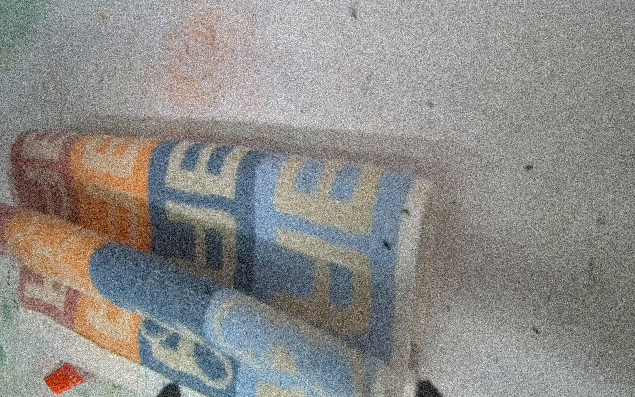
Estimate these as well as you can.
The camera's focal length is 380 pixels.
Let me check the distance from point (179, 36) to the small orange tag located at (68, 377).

Approximately 206 mm.

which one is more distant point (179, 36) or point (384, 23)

Point (179, 36).

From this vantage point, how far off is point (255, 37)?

Approximately 183 mm.

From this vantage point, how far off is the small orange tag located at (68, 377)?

Approximately 230 mm.

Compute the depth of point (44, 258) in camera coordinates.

Approximately 175 mm.

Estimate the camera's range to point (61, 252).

Approximately 169 mm.

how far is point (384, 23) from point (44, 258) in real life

Approximately 186 mm.

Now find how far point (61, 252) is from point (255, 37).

Approximately 133 mm.

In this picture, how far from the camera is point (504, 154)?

Approximately 138 mm.

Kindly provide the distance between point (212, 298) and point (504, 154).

Approximately 118 mm.

